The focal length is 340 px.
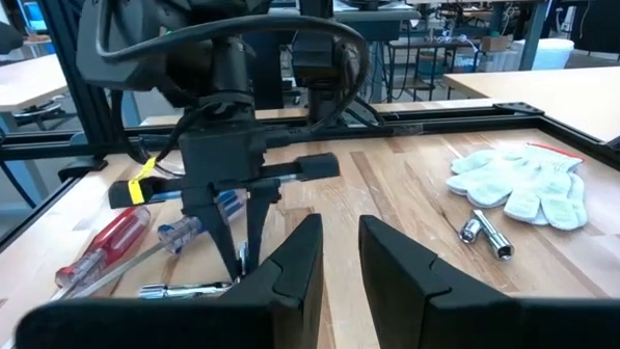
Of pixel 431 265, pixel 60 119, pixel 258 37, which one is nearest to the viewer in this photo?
pixel 431 265

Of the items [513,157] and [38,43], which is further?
[38,43]

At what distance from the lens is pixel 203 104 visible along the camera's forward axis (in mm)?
244

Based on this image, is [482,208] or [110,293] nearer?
[110,293]

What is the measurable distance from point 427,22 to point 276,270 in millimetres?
2890

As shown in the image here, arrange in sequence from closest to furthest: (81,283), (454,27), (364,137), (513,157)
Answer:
1. (81,283)
2. (513,157)
3. (364,137)
4. (454,27)

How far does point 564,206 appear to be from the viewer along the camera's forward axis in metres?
0.35

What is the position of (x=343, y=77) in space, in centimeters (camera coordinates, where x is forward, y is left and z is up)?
(51.6, -5.1, 14.9)

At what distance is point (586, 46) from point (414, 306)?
4.62 m

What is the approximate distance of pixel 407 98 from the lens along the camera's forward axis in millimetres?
2755

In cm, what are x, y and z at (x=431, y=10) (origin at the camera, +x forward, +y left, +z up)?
(247.0, -90.2, 121.4)

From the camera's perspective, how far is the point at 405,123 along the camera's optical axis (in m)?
0.57

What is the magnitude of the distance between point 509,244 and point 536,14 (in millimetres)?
2772

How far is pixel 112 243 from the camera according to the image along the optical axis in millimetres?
308

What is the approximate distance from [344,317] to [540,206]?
0.26m

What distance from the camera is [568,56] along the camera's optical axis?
2.60m

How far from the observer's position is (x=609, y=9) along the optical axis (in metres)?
3.29

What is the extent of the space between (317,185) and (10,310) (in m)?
0.31

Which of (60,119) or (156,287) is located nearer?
(156,287)

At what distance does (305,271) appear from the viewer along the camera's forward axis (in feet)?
0.22

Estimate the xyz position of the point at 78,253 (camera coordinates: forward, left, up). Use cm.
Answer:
(32.9, 22.8, -7.8)

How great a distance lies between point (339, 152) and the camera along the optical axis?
0.52 metres

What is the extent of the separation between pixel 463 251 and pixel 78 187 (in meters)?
0.48
